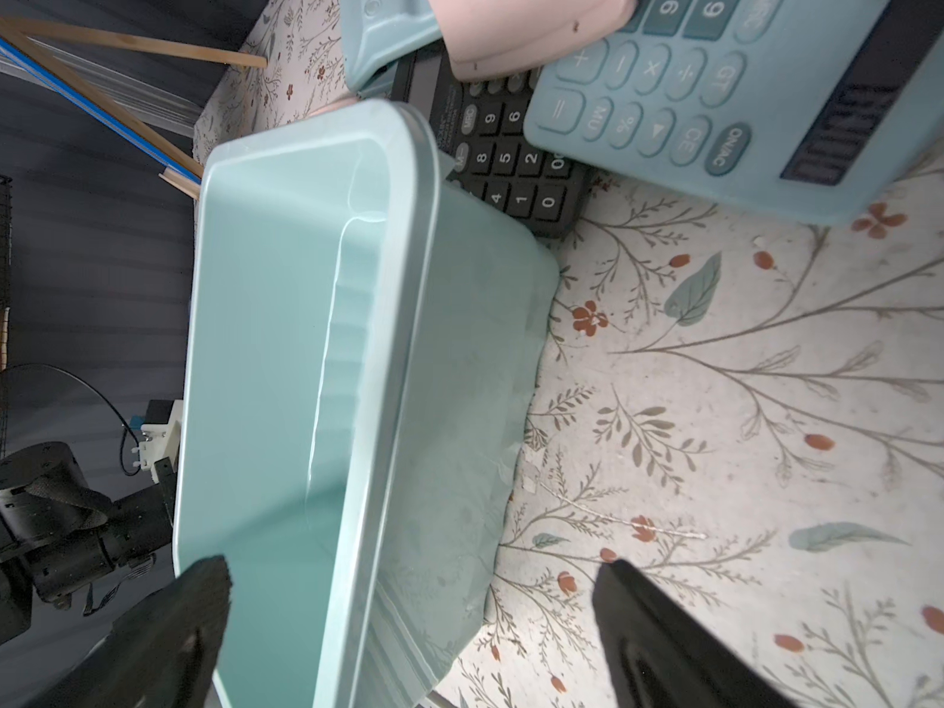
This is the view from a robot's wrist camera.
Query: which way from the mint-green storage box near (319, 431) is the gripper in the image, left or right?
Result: right
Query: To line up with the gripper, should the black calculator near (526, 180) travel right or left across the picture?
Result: left
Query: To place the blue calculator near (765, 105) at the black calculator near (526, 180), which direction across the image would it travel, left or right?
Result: left
